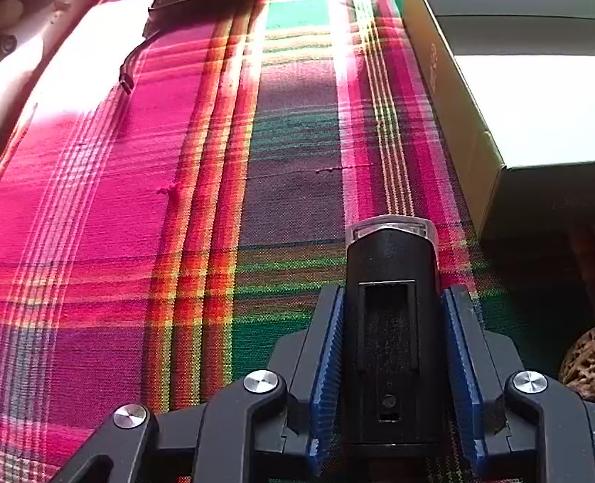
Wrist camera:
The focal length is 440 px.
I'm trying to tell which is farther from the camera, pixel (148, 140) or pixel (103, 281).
Pixel (148, 140)

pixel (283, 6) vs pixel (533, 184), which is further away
Pixel (283, 6)

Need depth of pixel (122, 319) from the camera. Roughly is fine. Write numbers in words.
Fourteen centimetres

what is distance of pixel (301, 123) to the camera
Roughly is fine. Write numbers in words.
Eighteen centimetres

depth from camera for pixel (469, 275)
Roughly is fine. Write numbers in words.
Thirteen centimetres

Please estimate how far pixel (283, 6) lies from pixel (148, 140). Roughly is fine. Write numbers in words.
Twelve centimetres

